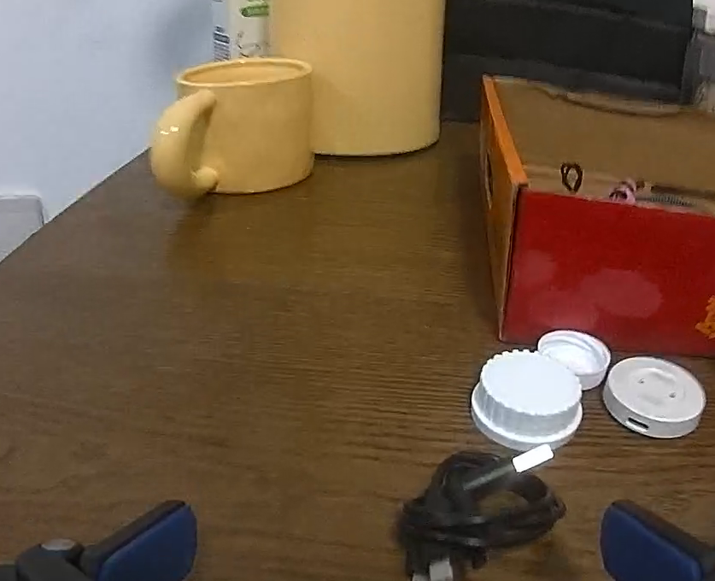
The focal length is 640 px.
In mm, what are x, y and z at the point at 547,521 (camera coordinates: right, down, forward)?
(54, 66, 169)

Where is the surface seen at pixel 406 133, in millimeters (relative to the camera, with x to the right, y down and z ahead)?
(36, -121, 480)

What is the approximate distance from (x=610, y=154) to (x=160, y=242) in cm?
31.6

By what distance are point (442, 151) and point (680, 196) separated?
18.8 cm

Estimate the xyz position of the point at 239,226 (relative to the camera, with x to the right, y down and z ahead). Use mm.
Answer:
(-70, -38, 375)

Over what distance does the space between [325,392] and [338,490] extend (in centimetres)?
5.1

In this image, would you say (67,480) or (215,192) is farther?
(215,192)

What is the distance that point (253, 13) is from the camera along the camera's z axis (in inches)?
20.35

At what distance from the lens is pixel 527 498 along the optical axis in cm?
17.7

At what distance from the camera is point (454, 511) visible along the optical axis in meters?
0.17

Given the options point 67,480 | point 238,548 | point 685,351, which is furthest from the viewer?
point 685,351

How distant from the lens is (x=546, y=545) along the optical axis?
0.17 meters

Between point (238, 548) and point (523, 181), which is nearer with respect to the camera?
point (238, 548)

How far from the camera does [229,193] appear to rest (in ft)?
1.38

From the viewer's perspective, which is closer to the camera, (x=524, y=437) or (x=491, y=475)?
(x=491, y=475)

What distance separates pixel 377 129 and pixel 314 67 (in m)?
0.07

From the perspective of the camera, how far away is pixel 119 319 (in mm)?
288

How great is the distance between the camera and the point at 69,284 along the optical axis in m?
0.32

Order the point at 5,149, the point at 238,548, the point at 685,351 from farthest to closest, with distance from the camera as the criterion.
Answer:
the point at 5,149 → the point at 685,351 → the point at 238,548

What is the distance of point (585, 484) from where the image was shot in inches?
7.71

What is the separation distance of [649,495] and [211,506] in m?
0.14

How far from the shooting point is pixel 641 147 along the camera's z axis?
0.43 m

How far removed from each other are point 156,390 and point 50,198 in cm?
75.2
